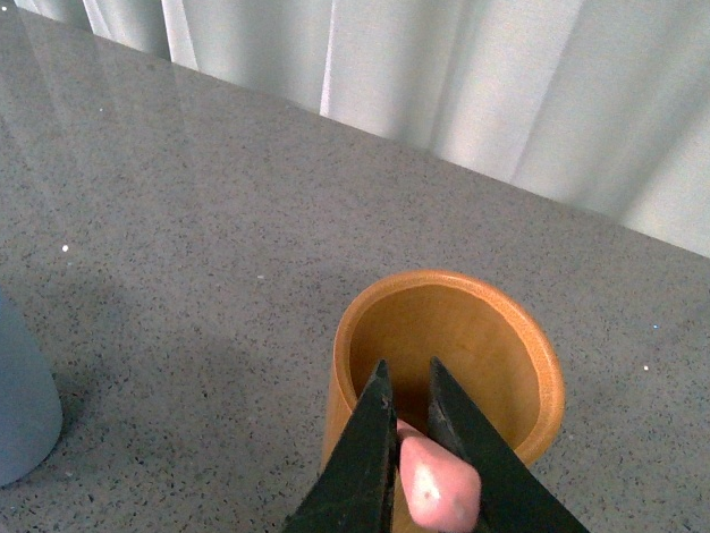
The z-distance from the camera to the spot at pixel column 459, row 372 is 19.9 cm.
The direct distance between the spot at pixel column 162, row 382 and the spot at pixel column 459, row 372 works out to 17.6 cm.
Looking through the camera, the spot at pixel column 162, row 382 is about 26.7 cm away.
The distance from the camera to the spot at pixel column 576, row 337 comes out to 32.4 cm.
Seen from the camera, the spot at pixel column 253, row 200 lies at a depth of 38.7 cm.
Of the spot at pixel column 69, row 349 and the spot at pixel column 699, row 157, the one farther from the camera is the spot at pixel column 699, row 157.
In this image, the depth of the spot at pixel column 221, row 338 is roughly 29.1 cm.
